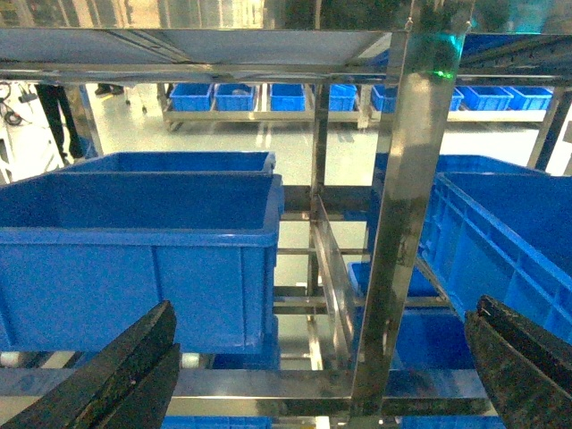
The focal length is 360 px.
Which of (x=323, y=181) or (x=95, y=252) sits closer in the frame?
(x=95, y=252)

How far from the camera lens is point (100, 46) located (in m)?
0.347

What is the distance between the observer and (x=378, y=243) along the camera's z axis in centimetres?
30.4

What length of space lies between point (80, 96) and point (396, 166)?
0.973 m

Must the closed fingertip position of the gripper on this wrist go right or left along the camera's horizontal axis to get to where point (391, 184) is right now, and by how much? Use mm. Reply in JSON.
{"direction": "right", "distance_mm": 65}

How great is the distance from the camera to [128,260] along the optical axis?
0.409 meters

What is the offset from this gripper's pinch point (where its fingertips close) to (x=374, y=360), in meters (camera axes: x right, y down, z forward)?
(0.074, 0.121, 0.279)

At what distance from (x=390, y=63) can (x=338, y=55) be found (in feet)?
0.534

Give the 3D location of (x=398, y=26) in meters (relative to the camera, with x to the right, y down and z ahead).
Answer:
(0.063, -0.122, 0.220)

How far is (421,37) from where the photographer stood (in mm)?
225

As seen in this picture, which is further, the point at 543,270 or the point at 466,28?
the point at 543,270

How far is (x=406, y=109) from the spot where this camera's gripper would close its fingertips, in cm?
19.2

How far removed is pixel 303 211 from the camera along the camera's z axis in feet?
3.601

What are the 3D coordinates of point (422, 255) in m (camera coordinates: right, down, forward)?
(0.244, 0.059, 0.692)

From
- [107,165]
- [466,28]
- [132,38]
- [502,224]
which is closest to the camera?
[466,28]

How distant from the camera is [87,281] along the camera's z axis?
16.64 inches

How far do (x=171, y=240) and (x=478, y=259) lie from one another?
394 millimetres

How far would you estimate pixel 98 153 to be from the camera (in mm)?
1014

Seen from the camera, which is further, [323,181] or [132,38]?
[323,181]

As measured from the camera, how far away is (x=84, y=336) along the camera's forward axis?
456 millimetres

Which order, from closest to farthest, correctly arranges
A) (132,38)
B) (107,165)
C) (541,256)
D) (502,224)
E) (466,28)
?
1. (466,28)
2. (132,38)
3. (541,256)
4. (502,224)
5. (107,165)

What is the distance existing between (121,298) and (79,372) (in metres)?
0.400

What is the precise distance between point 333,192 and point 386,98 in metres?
0.857

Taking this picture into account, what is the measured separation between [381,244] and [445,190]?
14.20 inches

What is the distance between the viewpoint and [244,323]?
44.4 cm

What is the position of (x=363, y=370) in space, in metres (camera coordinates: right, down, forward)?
(0.073, 0.157, 0.387)

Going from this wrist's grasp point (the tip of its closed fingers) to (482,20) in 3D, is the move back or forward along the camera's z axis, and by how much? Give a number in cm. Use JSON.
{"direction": "forward", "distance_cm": 12.1}
